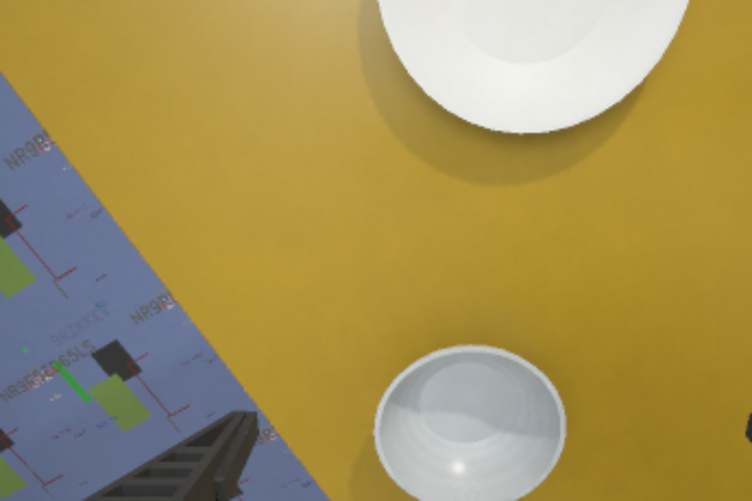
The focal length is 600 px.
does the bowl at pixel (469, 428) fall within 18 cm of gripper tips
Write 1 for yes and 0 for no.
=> 0
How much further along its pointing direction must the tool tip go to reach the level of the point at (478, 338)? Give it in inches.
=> The point at (478, 338) lies ahead of the gripper tips, along the gripper axis, by 8.3 in.
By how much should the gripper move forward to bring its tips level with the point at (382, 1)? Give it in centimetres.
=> The point at (382, 1) lies ahead of the gripper tips, along the gripper axis, by 19.0 cm.
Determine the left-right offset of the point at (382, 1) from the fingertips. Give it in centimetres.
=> The left/right displacement of the point at (382, 1) relative to the tool tip is 3.6 cm left.
